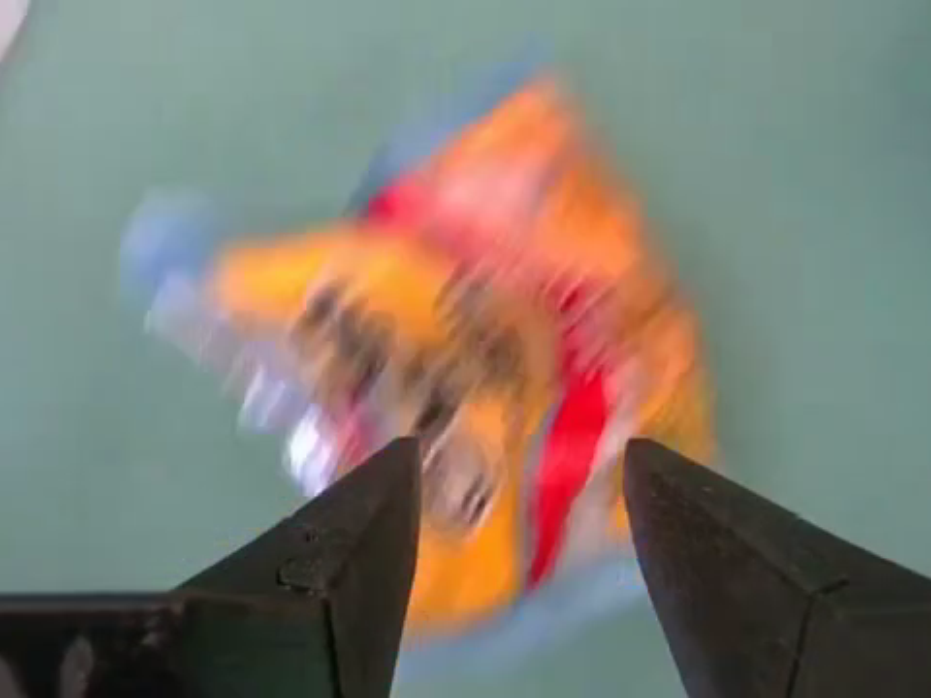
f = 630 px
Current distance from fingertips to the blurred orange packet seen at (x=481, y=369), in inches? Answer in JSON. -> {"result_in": 2.3}
